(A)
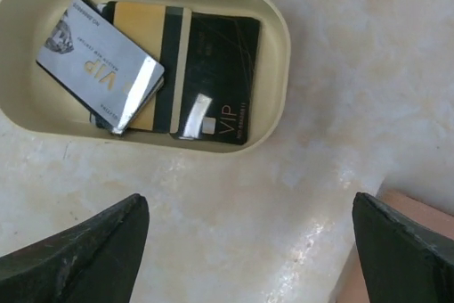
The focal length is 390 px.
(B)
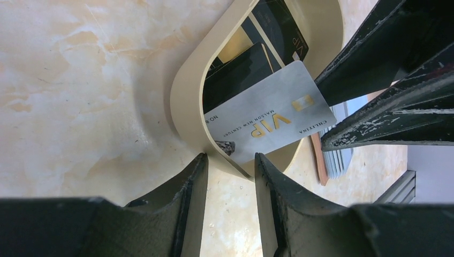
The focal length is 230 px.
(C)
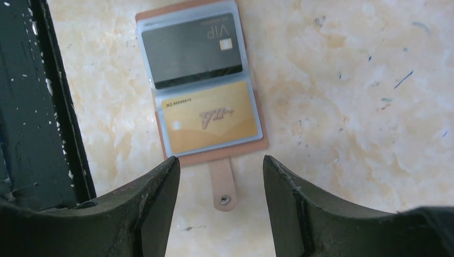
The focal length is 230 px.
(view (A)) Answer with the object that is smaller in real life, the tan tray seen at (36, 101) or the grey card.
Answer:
The grey card
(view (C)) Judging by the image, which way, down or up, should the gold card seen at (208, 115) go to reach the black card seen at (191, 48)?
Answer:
Up
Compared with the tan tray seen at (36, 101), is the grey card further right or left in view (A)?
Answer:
Right
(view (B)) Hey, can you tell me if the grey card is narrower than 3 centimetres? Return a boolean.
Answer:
False
